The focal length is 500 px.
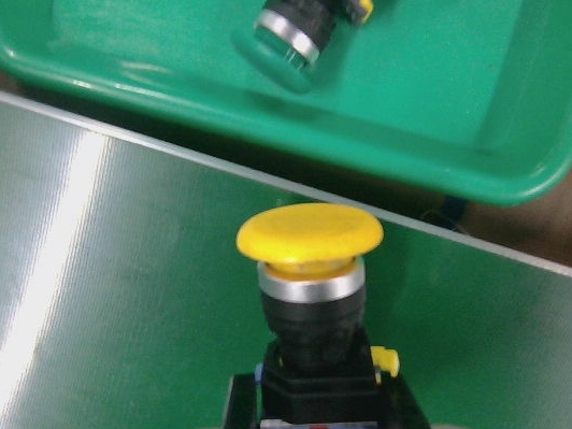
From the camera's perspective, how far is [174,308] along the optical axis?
0.556 ft

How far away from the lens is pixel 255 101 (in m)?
0.216

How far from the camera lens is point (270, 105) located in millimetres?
215

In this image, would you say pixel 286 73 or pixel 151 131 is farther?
pixel 151 131

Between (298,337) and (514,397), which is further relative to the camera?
(514,397)

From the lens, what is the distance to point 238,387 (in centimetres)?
14.5

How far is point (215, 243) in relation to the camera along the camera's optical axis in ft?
0.542

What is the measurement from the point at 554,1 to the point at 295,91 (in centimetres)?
11.4

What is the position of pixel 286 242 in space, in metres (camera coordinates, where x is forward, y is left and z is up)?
(0.132, 0.000, -0.007)

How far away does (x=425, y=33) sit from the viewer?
217 millimetres

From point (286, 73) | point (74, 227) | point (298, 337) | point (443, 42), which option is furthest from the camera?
point (443, 42)

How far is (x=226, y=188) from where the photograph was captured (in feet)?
0.531

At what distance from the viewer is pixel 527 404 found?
170 millimetres

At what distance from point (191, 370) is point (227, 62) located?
132 millimetres

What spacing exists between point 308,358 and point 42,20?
0.600ft

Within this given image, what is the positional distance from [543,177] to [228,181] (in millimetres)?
128

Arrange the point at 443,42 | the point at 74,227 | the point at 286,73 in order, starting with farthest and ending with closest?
the point at 443,42 > the point at 286,73 > the point at 74,227

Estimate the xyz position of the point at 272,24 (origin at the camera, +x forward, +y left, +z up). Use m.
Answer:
(0.192, 0.005, 0.072)

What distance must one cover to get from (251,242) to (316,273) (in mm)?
20

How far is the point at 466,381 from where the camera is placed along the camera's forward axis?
0.556ft

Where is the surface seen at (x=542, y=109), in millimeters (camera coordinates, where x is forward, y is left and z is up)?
(209, -106, 44)

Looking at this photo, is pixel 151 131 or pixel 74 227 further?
pixel 151 131

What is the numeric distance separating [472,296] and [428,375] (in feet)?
0.103
